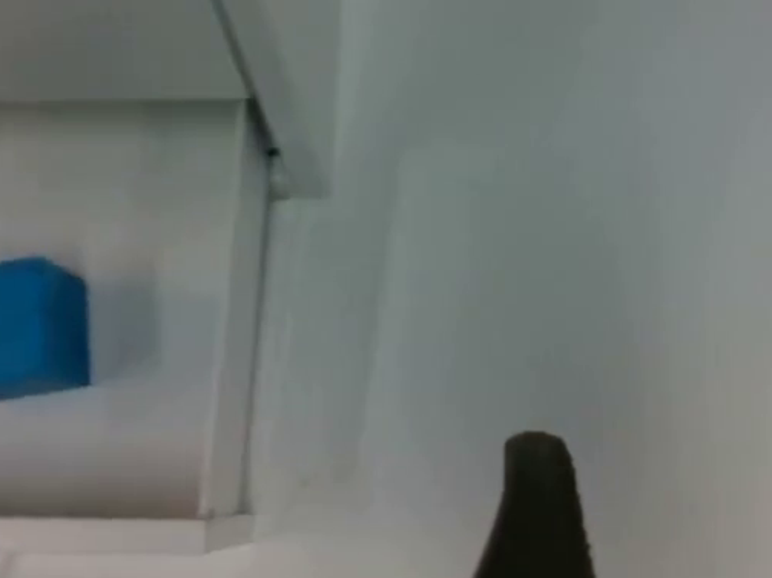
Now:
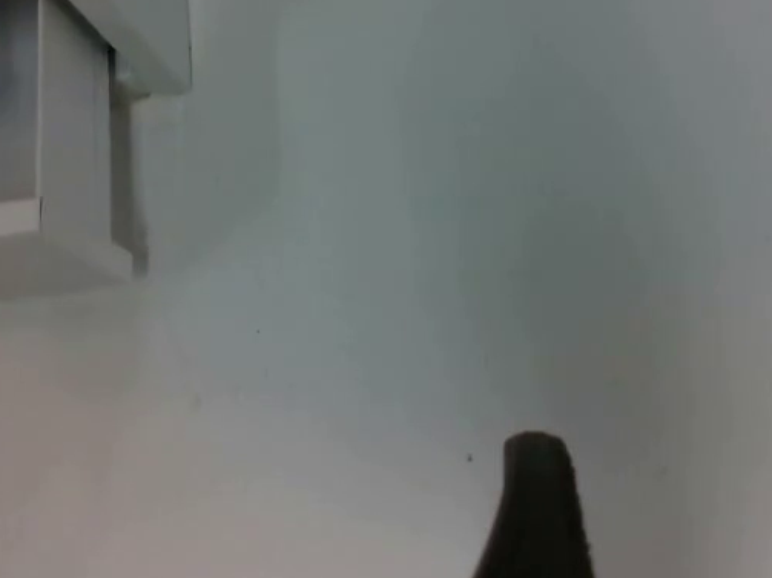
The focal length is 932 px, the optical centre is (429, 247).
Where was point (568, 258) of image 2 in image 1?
[659, 391]
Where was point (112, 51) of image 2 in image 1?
[274, 153]
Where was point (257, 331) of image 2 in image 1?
[368, 423]
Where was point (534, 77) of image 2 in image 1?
[638, 224]
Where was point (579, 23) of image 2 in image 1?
[681, 182]
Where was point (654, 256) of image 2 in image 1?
[738, 400]
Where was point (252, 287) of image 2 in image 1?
[367, 381]
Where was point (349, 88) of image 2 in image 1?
[470, 212]
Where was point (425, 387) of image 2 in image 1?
hidden
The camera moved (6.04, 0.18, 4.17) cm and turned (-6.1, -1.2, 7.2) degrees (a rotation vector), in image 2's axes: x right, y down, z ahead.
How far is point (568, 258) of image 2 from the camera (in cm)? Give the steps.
Match in image 1: (659, 391)
Lens distortion: small
With the camera's turn undone = (659, 391) rotated by (6.1, 1.2, -7.2) degrees = (688, 260)
Disparity in x = 688 - 568 = 120 px
Pixels from centre = 688 - 429 = 259 px
Depth = (focal length * move right - pixels from centre * move ahead) / disparity = (932 * 6.04 - 259 * 4.17) / 120 = (5629.28 - 1080.03) / 120 = 4549.25 / 120 = 37.9 cm
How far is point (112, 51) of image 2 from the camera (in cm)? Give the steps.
Match in image 1: (274, 153)
Lens distortion: small
With the camera's turn undone = (274, 153) rotated by (6.1, 1.2, -7.2) degrees = (275, 71)
Disparity in x = 275 - 112 = 163 px
Pixels from centre = 275 - 429 = -154 px
Depth = (focal length * move right - pixels from centre * move ahead) / disparity = (932 * 6.04 - (-154) * 4.17) / 163 = (5629.28 - (-642.18)) / 163 = 6271.46 / 163 = 38.5 cm
